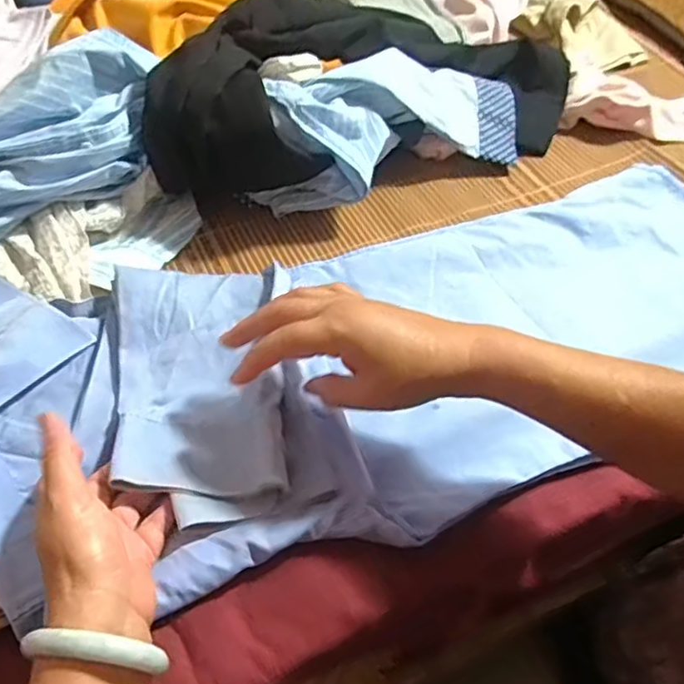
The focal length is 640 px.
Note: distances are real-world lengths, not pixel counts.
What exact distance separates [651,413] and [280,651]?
0.273 metres

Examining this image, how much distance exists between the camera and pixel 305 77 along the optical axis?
0.601 m

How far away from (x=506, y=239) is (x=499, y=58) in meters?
0.288

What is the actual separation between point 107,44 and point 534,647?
82.4 centimetres

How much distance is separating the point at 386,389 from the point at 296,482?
0.099 meters

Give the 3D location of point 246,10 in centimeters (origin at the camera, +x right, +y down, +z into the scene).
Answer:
(-9.2, -31.2, 62.5)

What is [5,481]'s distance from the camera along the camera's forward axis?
1.452ft

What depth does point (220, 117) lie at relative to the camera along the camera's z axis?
563 mm

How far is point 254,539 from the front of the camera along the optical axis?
0.416m

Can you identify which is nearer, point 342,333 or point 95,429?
point 342,333

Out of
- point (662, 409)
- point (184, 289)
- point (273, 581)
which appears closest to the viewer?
point (662, 409)

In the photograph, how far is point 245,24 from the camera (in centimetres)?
61.8

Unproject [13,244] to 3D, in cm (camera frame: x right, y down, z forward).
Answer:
(-29.0, -8.5, 55.6)

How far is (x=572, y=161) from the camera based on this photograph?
0.755m

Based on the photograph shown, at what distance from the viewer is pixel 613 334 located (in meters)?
0.576

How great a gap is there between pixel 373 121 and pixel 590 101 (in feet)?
0.936

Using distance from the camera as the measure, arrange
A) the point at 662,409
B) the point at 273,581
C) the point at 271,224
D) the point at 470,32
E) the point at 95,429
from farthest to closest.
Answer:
the point at 470,32 > the point at 271,224 > the point at 95,429 > the point at 273,581 > the point at 662,409

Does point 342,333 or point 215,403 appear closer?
point 342,333

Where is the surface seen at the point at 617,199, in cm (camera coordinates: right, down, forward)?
(28.4, -14.6, 68.8)

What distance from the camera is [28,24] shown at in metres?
0.675

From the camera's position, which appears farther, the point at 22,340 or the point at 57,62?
the point at 57,62

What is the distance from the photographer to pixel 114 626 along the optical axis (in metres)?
0.316

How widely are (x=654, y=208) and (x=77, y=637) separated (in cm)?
64.7
